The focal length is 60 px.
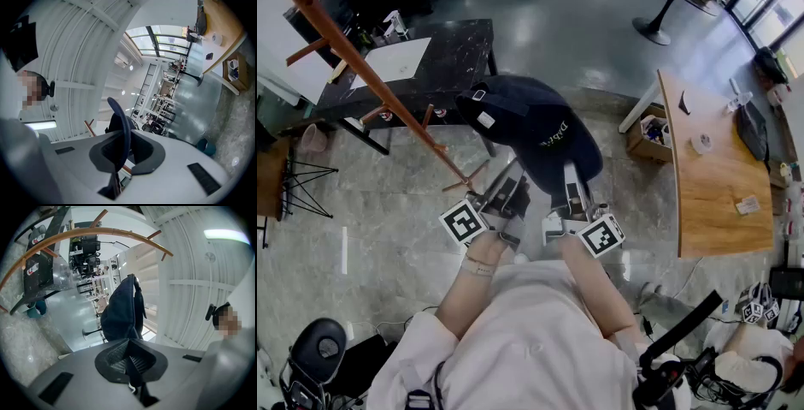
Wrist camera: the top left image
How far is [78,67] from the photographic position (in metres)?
1.191

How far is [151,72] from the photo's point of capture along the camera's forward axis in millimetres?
6632

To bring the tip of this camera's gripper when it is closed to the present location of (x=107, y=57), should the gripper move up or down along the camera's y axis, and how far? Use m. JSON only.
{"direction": "up", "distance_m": 1.333}

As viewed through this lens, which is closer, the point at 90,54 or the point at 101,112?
the point at 90,54

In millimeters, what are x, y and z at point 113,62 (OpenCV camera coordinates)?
(-1291, -3814, 5306)

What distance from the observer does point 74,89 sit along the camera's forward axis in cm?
131.9

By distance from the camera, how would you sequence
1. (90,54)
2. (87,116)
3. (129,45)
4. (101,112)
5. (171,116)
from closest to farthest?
(90,54)
(87,116)
(171,116)
(129,45)
(101,112)

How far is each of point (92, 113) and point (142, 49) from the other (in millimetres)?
7422

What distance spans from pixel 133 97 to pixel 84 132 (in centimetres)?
685.1

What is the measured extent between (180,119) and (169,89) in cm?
697.0

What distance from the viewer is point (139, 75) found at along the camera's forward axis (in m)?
7.523

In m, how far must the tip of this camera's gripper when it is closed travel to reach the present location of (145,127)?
3.169

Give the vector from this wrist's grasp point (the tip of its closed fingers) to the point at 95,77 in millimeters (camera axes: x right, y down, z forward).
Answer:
(-955, -751, 1534)

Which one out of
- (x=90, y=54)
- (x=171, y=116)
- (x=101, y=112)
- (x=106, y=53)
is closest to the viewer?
(x=90, y=54)

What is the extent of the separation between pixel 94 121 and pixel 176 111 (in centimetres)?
394.7

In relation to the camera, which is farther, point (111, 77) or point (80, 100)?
point (111, 77)

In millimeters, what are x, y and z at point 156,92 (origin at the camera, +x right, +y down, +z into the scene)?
(4196, -1166, 7919)

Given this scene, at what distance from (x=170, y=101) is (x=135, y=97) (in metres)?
4.554

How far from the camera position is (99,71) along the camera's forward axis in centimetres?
157.3

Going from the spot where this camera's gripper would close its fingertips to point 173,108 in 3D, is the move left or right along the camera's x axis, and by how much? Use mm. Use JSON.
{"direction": "right", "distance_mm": 3403}

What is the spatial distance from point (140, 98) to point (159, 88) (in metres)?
3.144

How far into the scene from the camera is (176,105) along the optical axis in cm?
310.0

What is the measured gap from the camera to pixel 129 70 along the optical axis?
292.36 inches

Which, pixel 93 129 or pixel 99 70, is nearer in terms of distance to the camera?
pixel 99 70

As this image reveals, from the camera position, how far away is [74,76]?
3.926 feet

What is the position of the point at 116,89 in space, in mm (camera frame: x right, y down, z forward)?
(-1318, -1473, 7583)

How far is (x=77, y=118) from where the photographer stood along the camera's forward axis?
1.678 meters
